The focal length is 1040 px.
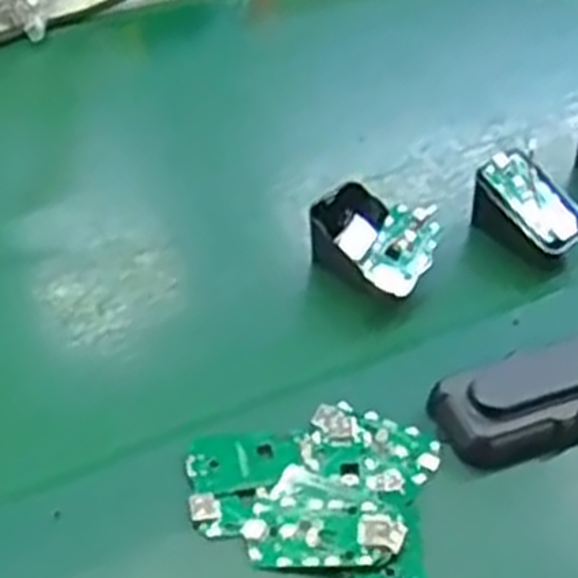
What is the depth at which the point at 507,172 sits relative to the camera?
634 millimetres

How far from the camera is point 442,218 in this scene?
669mm

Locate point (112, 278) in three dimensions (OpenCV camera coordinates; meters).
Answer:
(-0.102, -0.006, 0.608)

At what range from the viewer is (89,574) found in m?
0.459

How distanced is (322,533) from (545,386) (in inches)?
5.53

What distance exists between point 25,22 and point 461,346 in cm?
42.3

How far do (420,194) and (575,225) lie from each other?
4.30 inches

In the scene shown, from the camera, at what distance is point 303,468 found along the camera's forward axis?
495mm

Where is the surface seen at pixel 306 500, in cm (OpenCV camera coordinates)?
(0.8, 9.9, 48.0)

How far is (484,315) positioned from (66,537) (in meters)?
0.266

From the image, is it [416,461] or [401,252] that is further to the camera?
[401,252]

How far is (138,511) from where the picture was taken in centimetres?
48.3

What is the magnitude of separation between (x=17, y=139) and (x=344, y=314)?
0.372m

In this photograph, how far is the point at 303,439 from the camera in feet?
1.683

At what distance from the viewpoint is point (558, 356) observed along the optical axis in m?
0.539

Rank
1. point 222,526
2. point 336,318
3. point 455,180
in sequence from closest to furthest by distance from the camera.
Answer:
point 222,526, point 336,318, point 455,180

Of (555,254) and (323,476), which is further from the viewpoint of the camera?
(555,254)

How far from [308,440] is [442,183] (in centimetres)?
24.5

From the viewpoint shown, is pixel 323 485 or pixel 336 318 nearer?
pixel 323 485

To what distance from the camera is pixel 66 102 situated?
866mm

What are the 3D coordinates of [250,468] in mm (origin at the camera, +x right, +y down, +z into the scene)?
(-19, 87, 501)

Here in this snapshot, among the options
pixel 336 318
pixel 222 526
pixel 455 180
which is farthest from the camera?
pixel 455 180

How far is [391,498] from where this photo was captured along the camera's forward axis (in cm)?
48.6
